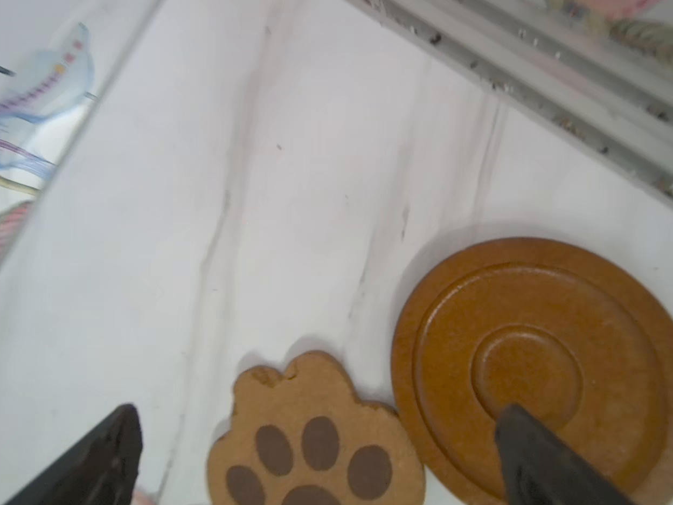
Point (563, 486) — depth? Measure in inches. 3.1 in
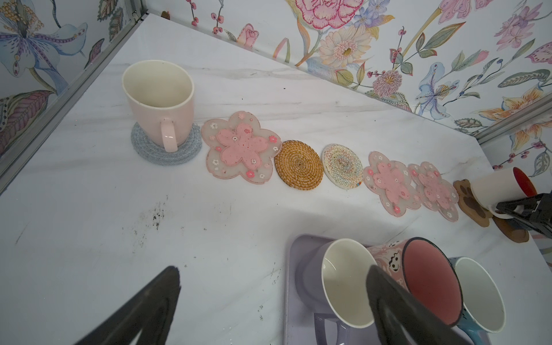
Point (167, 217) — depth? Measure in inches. 10.9 in
